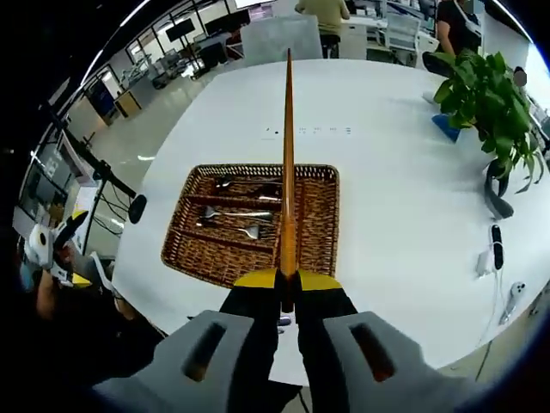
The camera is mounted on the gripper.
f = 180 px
the white table at pixel (404,215) ↔ the basket at pixel (249,224) distance ... 0.322 metres
the spot at pixel (328,237) z distance from camera ... 0.324 metres
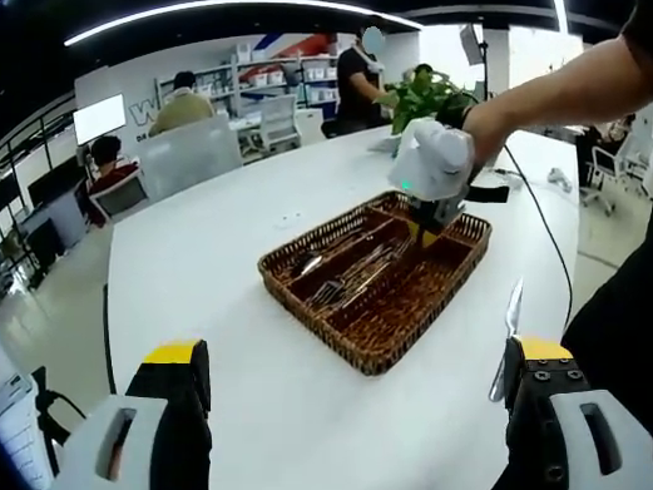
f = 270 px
the white table at pixel (235,298) ↔ the knife at pixel (511,321) distance ... 0.435 metres
the white table at pixel (235,298) z distance from camera ... 0.422 metres
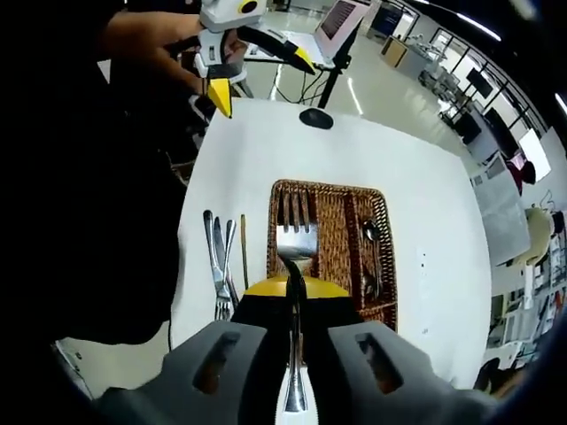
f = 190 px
the thin wooden stick at pixel (244,252) ↔ the spoon at pixel (371,235) distance ... 0.278 metres
the spot at pixel (389,225) z distance from camera ... 0.367 metres
